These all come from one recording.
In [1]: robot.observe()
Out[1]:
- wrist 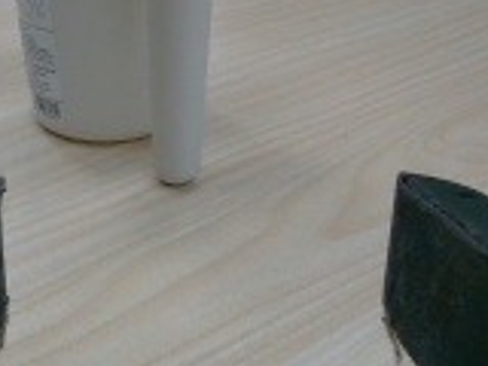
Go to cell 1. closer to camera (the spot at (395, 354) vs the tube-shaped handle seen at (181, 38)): The spot at (395, 354)
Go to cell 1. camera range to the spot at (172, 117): 22.4cm
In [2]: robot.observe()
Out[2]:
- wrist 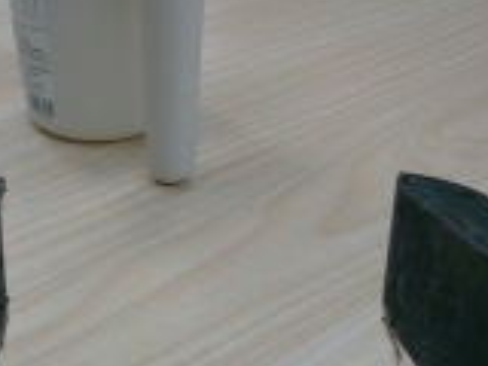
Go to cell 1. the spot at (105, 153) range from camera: 25.9cm
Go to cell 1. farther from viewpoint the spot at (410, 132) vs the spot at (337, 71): The spot at (337, 71)
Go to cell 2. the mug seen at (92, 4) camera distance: 23.0cm
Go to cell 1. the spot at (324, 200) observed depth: 24.0cm
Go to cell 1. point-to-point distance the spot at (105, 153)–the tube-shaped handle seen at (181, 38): 7.2cm
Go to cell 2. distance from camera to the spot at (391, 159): 26.4cm
